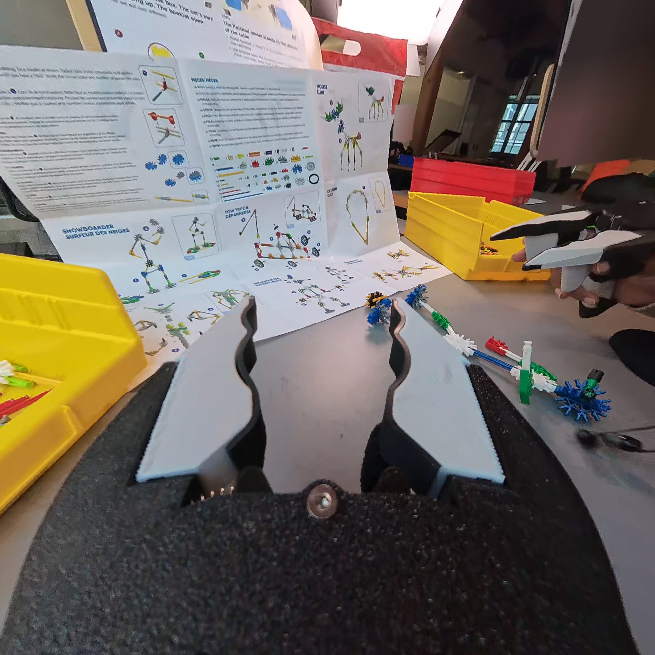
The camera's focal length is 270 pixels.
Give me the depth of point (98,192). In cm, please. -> 30.6 centimetres
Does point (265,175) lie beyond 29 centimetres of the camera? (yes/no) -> yes
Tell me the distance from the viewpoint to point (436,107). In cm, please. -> 468.1 centimetres
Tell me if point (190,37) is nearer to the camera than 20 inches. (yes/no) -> yes
